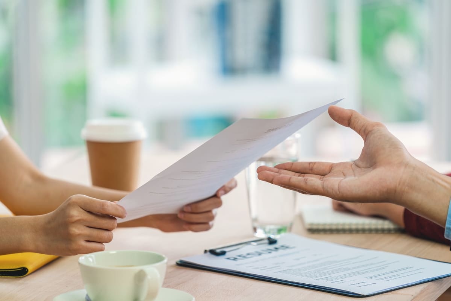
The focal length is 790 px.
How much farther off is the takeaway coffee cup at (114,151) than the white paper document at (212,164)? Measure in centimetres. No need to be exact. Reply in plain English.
by 27 centimetres
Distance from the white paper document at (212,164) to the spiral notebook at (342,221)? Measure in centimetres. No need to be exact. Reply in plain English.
About 28 centimetres, straight-line.
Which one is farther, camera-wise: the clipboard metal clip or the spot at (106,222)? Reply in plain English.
The clipboard metal clip is more distant.
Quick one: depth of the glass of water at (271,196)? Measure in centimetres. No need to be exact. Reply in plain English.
Estimated at 103 centimetres.
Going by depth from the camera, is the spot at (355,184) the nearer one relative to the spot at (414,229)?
Yes
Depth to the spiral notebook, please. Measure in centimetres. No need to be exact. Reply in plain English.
It's roughly 107 centimetres from the lens.
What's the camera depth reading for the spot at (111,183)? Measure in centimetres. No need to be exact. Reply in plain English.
115 centimetres, roughly.
